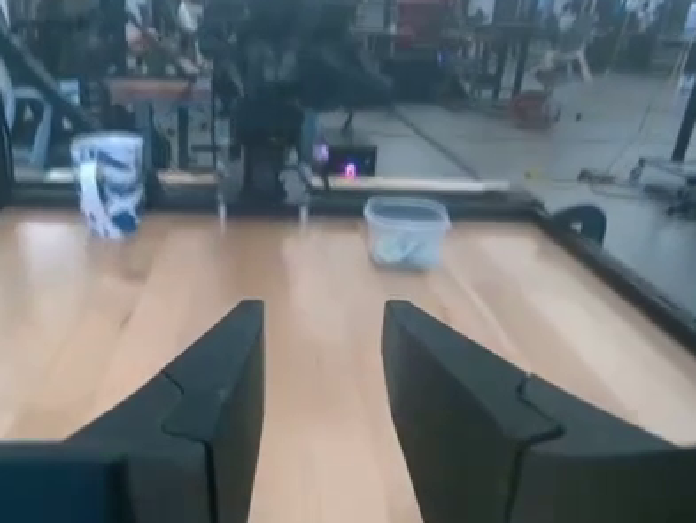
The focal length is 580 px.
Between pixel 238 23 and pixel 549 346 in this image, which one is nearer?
pixel 549 346

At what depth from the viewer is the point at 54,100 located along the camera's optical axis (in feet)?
2.26

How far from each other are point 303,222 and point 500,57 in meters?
4.39

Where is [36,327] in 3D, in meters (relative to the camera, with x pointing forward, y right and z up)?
(0.458, -0.267, -0.057)

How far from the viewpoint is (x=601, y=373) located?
0.48 m

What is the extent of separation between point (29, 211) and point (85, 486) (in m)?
0.80

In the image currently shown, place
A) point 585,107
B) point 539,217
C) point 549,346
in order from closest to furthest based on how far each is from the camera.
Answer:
point 549,346 → point 539,217 → point 585,107

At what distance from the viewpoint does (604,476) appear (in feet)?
0.17

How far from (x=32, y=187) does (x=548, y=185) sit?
3523 mm

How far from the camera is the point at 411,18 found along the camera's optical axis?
441.1cm

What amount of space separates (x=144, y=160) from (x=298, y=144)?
20.2cm

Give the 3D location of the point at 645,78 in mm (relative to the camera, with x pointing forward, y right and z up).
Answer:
(4674, 2251, 1402)

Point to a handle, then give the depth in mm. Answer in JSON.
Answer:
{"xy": [91, 187], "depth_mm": 617}

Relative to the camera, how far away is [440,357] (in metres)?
0.09

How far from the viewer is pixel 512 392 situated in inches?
2.95

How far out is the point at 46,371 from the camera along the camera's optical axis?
40.4cm

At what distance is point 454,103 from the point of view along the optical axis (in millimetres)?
4760

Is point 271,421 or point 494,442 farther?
point 271,421
